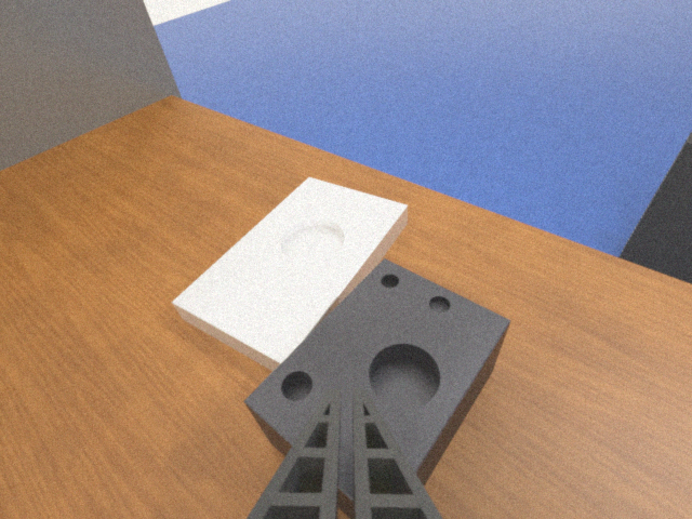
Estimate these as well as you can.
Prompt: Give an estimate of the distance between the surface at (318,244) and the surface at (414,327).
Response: 11.2 cm

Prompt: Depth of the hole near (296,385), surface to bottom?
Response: 0.9 cm

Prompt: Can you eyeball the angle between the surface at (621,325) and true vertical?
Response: 90°

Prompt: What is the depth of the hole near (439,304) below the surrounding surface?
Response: 0.4 cm

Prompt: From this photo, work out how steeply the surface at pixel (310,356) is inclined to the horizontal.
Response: 0°

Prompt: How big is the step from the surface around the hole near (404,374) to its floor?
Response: 1.2 cm

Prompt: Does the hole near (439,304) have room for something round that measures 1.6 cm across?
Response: nope

